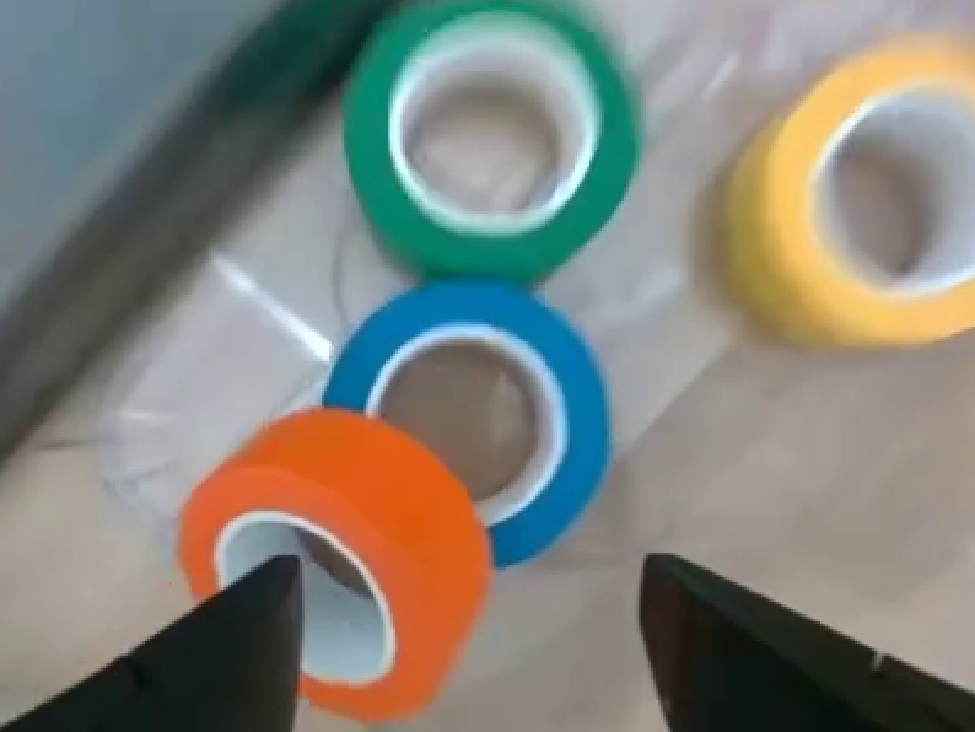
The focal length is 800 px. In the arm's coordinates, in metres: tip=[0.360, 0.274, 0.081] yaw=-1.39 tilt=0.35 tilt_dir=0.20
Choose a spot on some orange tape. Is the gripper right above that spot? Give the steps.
Orange tape: at (342, 590)
Going straight down, the gripper lands at: (454, 550)
Offset right in the picture ≈ -0.021 m
Offset up in the picture ≈ -0.010 m
Picture right, in the arm's axes = (cos(yaw), sin(yaw)) = (cos(-1.39), sin(-1.39)) = (0.180, -0.984)
Picture up, in the arm's axes = (-sin(yaw), cos(yaw)) = (0.984, 0.180)
Move = offset right * picture right + offset up * picture up = -0.021 * (0.180, -0.984) + (-0.010) * (0.984, 0.180) = (-0.014, 0.019) m
New position = tip + move = (0.360, 0.274) + (-0.014, 0.019) = (0.346, 0.293) m
Length of the move = sqrt((-0.014)^2 + 0.019^2) = 0.024 m
Lined up (within 0.02 m)? 0.024 >= 0.02, so no
